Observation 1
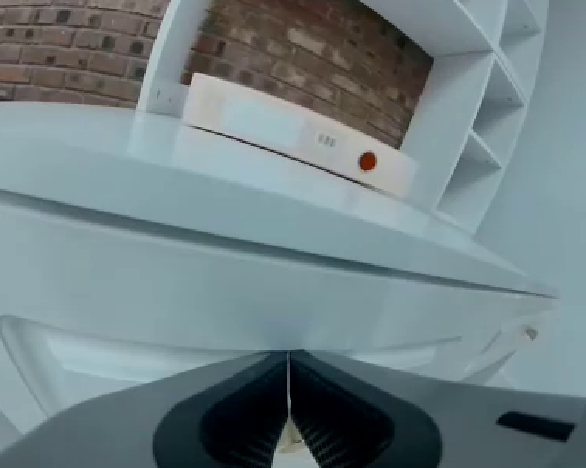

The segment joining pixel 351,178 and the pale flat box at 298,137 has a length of 9.0 centimeters.
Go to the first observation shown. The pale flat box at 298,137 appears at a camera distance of 27.0 centimeters.
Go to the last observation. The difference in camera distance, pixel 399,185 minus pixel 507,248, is -31.4 centimeters.
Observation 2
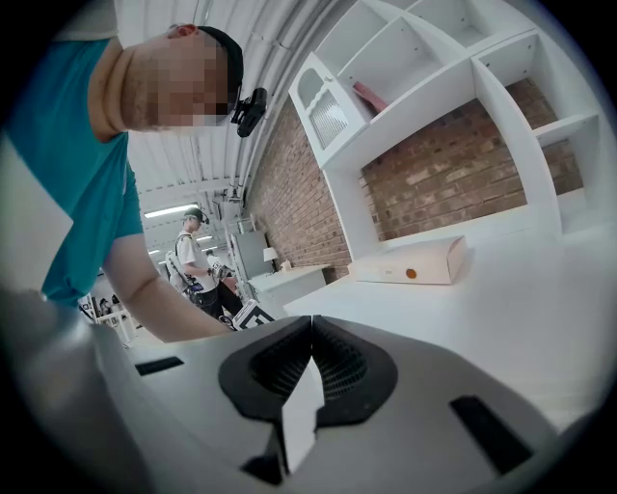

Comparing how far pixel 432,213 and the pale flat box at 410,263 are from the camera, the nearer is the pale flat box at 410,263.
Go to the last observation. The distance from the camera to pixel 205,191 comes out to 262.1 centimeters.
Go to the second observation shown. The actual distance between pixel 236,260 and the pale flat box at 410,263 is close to 274.5 centimeters.
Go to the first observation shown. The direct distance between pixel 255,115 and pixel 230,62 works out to 46.3 centimeters.
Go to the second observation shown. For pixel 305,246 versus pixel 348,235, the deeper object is pixel 305,246.
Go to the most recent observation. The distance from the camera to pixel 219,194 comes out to 321.2 centimeters.
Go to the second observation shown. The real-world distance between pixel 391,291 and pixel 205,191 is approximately 357.9 centimeters.
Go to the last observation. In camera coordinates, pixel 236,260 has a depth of 251.5 centimeters.
